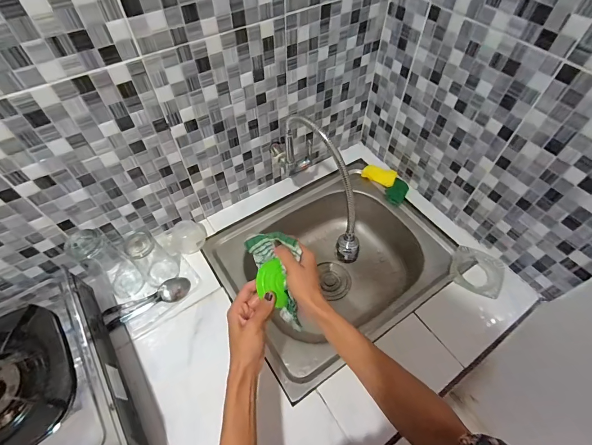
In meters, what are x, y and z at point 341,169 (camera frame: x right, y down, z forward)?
(0.079, -0.093, 0.542)

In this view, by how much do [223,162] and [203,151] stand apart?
0.058 m

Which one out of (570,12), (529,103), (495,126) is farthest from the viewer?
(495,126)

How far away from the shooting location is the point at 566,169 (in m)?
0.509

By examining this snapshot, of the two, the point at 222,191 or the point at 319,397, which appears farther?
the point at 222,191

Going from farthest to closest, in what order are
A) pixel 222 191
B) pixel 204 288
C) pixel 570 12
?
pixel 222 191 → pixel 204 288 → pixel 570 12

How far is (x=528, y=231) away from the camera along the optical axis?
0.611 m

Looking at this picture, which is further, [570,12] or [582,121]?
[582,121]

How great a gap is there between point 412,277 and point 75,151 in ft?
2.377

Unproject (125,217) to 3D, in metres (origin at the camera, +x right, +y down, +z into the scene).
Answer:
(-0.347, -0.011, 0.637)

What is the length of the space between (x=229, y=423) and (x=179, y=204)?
46.4 centimetres

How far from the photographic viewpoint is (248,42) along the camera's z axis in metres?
0.530

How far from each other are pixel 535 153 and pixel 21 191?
0.846 m

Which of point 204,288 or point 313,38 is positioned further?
point 204,288

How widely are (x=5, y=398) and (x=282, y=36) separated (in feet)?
2.353

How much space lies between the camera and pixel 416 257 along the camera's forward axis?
0.760m

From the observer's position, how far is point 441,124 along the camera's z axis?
66.8 centimetres

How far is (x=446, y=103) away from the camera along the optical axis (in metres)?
0.636

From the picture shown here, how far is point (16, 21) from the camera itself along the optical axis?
358mm

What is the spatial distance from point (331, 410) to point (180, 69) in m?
0.621

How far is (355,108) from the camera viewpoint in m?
0.816

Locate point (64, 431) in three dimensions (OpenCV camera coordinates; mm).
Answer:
(-337, 304, 455)

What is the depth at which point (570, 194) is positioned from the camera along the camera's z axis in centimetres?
52.0
